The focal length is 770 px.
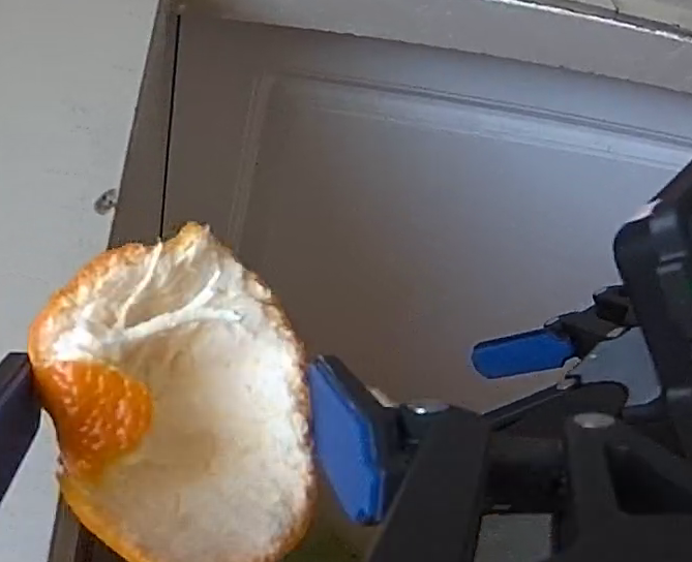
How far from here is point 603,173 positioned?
0.659m

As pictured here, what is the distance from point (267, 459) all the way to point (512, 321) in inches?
28.16

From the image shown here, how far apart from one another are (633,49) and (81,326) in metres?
0.481

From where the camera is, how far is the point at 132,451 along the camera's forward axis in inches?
5.29

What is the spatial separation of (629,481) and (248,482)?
70mm

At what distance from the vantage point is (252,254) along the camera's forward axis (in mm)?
731

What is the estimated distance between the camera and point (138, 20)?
1.172 feet

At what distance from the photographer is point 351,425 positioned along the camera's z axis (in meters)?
0.122

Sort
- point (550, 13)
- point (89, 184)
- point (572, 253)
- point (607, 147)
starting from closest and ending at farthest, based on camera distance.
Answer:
1. point (89, 184)
2. point (550, 13)
3. point (607, 147)
4. point (572, 253)

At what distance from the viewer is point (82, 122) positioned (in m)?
0.304

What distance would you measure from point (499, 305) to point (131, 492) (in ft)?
2.305

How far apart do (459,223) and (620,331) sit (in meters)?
0.417

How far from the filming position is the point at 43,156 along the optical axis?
286 millimetres

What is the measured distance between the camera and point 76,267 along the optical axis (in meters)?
0.259

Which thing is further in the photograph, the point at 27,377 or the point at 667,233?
the point at 667,233

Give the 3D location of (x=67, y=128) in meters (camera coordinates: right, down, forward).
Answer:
(-0.114, -0.063, 0.299)

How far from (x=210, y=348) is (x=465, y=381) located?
0.803 meters

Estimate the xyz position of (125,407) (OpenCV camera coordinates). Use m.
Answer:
(-0.039, 0.023, 0.133)

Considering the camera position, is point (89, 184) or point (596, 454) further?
point (89, 184)

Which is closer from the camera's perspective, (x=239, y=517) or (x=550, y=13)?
(x=239, y=517)

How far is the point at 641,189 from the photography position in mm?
680

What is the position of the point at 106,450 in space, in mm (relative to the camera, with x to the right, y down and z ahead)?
(-42, 31, 131)

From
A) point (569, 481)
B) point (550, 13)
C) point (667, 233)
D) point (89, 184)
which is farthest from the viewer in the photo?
point (550, 13)
